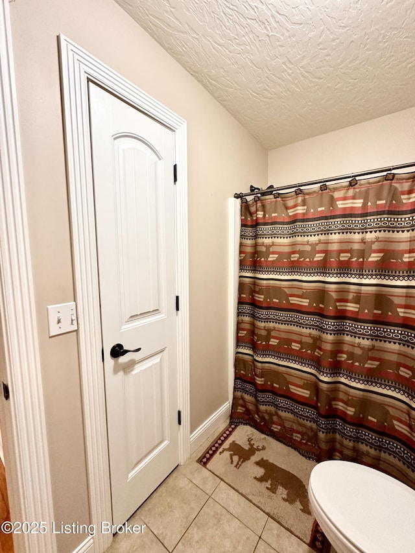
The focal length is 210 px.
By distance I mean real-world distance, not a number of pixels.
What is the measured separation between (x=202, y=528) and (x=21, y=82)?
2.01 m

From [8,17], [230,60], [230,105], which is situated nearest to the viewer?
[8,17]

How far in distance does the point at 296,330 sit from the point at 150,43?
1.85 metres

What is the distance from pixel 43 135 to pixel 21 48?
0.25 metres

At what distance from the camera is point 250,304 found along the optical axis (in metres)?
1.72

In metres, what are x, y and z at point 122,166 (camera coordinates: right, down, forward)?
(-0.39, -0.51, 0.99)

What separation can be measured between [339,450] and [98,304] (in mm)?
1736

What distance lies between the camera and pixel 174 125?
3.91 ft

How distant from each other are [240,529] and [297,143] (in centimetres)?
276

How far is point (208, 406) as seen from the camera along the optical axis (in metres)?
1.62

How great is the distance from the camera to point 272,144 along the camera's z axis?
2.05 m

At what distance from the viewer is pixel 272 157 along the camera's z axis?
216 centimetres

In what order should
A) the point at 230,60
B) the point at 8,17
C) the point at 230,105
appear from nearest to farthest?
the point at 8,17
the point at 230,60
the point at 230,105

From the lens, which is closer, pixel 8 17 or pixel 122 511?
pixel 8 17

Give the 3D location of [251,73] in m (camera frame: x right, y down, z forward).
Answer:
(0.26, -1.19, 1.25)

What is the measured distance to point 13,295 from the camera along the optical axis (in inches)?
27.7

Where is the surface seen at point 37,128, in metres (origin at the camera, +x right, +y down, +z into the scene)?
(-0.59, -0.51, 0.74)

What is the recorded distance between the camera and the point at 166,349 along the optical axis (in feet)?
4.18

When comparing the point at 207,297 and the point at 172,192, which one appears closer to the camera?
the point at 172,192

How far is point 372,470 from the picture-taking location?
0.97m

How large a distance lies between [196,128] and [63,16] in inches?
28.8

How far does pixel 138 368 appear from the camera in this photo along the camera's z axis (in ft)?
3.68

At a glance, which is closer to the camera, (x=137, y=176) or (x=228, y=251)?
(x=137, y=176)
